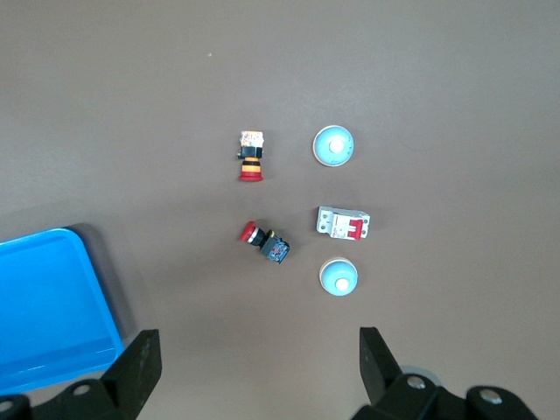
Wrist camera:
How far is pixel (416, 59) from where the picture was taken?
520 mm
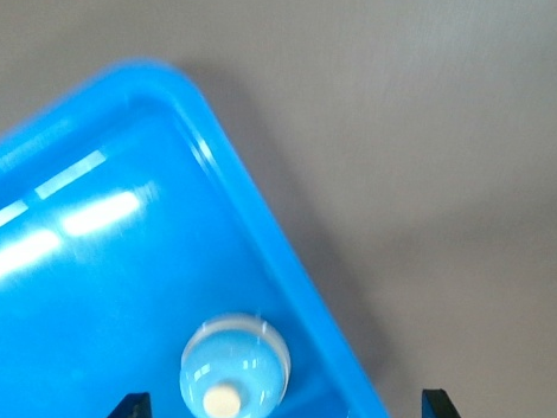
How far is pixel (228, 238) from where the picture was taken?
270 mm
